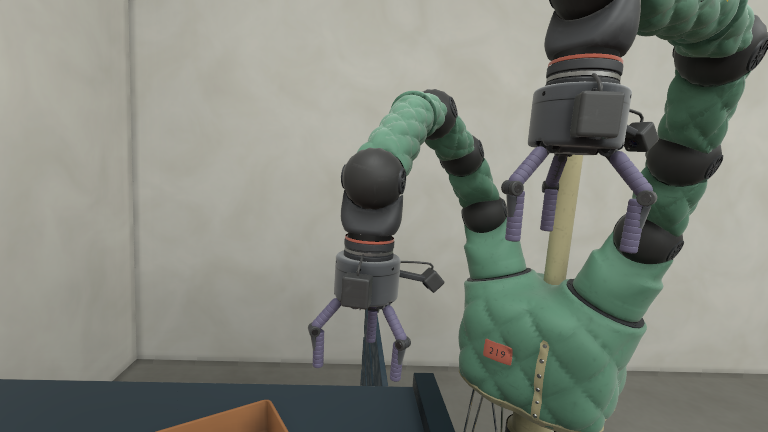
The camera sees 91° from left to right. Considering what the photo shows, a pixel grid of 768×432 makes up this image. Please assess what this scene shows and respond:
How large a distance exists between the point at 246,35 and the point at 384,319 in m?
1.905

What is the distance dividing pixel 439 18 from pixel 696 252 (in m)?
2.316

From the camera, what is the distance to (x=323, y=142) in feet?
7.415

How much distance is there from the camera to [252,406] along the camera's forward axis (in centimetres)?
56.0

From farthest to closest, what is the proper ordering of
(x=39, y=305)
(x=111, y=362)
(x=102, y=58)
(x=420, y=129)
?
(x=111, y=362) → (x=102, y=58) → (x=39, y=305) → (x=420, y=129)

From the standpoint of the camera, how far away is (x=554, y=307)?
809 mm

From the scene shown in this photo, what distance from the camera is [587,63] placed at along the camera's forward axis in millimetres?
324

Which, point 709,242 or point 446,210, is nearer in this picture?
point 446,210

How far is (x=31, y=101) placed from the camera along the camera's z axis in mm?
1493

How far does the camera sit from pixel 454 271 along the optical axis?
2442 millimetres

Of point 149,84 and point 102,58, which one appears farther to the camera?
point 149,84

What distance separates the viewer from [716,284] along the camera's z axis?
2604mm

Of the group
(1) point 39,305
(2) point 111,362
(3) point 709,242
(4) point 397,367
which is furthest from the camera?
(3) point 709,242

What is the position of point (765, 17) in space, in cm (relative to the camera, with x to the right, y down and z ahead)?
(239.9, -124.8, 235.9)

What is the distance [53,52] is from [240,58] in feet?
2.742

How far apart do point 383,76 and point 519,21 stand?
2.890ft

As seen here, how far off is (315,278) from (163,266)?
92.1cm

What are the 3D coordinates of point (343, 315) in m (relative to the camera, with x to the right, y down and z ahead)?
(-0.262, 0.644, 2.426)

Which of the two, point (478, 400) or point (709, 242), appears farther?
point (709, 242)

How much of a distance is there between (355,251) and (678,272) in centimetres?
296.5

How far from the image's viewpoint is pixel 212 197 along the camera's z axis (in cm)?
225.6

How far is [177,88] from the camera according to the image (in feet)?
7.065

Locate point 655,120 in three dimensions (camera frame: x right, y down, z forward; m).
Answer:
(1.737, -0.611, 2.400)
